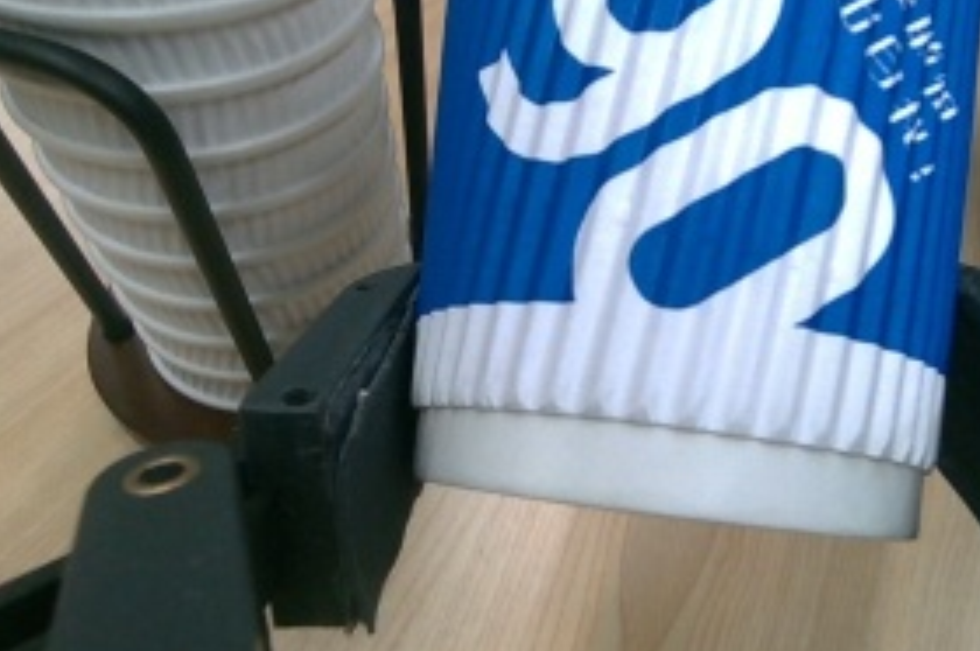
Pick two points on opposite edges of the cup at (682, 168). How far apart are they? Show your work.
Actual size ≈ 4.8 cm
Edge pixels: (438, 144), (960, 197)
Size in the image = sqrt((960 - 438)^2 + (197 - 144)^2) = 525 px
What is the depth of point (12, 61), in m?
0.124
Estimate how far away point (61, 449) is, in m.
0.211
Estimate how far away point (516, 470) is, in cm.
6.4
